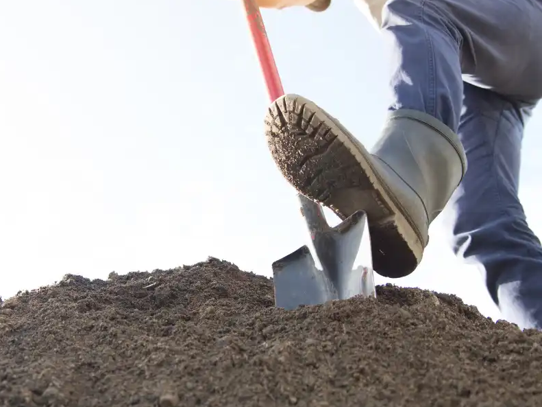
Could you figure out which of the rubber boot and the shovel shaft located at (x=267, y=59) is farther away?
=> shovel shaft
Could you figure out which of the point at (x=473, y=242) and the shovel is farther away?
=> point at (x=473, y=242)
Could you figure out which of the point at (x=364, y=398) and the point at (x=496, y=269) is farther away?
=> point at (x=496, y=269)
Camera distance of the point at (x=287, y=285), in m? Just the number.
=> 2.00
